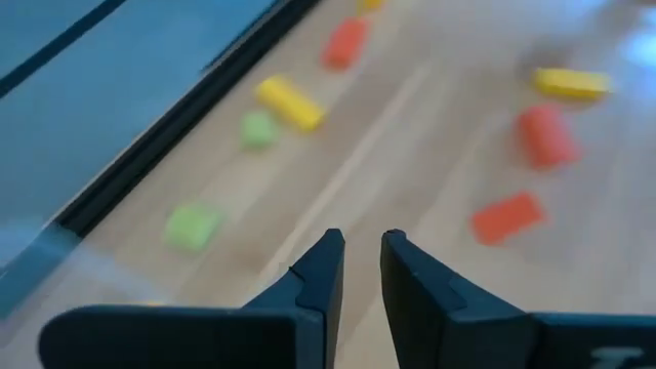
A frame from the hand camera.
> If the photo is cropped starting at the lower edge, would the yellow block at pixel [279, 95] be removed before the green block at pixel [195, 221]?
no
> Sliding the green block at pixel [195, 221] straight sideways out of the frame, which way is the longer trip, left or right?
right
